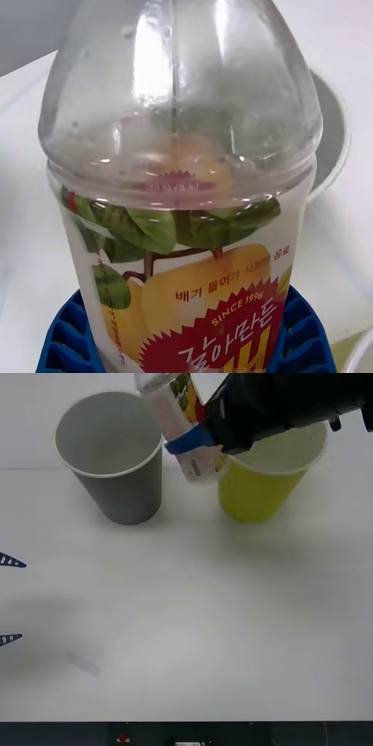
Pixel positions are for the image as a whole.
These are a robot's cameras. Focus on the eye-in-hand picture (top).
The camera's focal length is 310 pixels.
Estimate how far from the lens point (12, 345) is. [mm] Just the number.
437
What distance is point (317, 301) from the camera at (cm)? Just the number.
41.7
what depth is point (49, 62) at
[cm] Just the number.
74.2
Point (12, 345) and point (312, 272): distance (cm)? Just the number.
44.5
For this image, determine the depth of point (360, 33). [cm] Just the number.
62.6
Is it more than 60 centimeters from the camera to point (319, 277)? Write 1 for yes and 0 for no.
0
